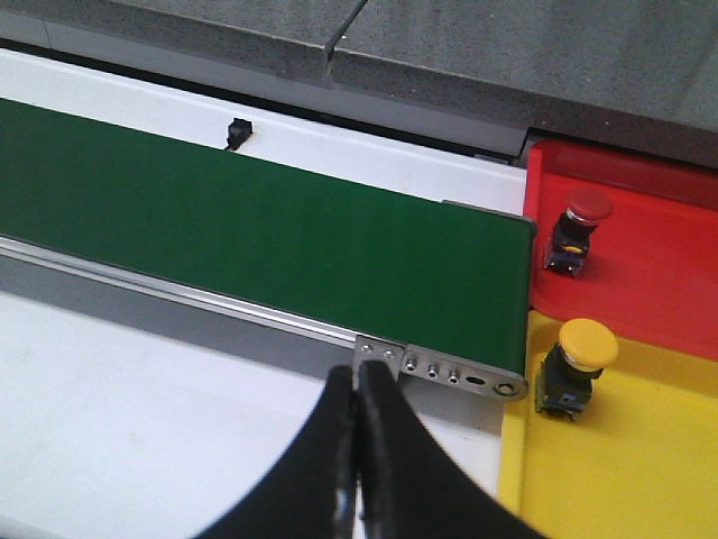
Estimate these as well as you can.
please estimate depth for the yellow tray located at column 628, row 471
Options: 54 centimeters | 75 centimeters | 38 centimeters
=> 38 centimeters
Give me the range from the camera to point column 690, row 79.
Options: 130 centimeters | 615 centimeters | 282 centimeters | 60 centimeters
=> 60 centimeters
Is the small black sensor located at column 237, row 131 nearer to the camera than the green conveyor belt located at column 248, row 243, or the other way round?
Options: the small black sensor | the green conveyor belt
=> the green conveyor belt
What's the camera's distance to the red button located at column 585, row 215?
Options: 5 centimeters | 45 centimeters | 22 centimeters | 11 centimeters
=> 45 centimeters
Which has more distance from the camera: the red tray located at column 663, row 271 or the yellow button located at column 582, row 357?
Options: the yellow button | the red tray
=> the red tray
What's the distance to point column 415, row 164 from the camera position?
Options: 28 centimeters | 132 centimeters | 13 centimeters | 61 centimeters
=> 61 centimeters
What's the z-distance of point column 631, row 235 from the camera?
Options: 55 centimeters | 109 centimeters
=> 55 centimeters
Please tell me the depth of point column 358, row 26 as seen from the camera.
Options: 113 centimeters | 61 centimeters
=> 61 centimeters
